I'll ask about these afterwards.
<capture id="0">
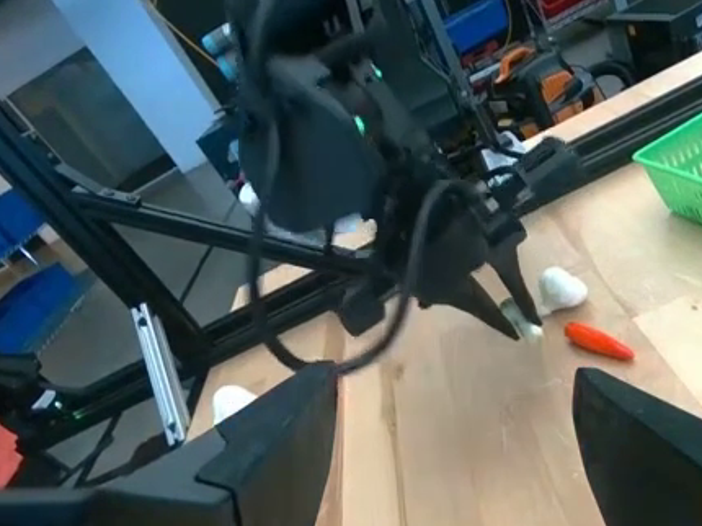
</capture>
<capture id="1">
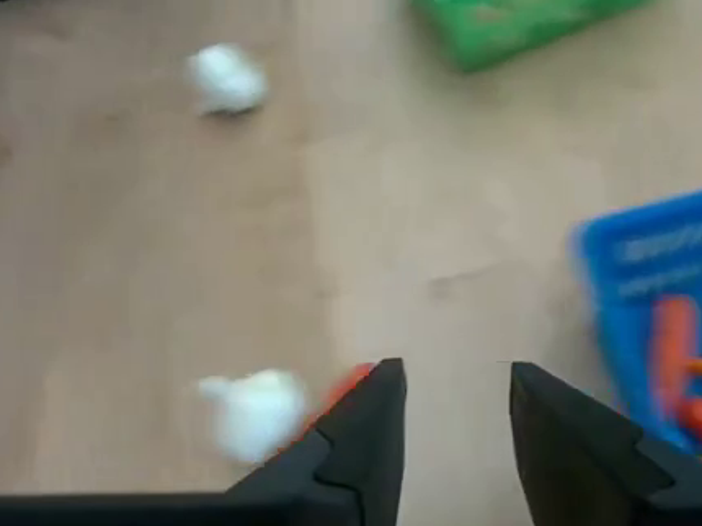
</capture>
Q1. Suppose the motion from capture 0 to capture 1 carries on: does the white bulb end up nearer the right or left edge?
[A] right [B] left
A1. B

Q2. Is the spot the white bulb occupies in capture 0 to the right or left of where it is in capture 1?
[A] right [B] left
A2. A

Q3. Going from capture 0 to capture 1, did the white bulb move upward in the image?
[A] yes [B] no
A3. A

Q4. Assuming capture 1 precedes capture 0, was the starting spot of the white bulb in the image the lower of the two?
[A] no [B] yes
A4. A

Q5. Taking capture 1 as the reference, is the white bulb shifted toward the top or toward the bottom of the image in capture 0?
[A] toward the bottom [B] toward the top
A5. A

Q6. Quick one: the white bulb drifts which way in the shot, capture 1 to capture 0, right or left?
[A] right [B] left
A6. A

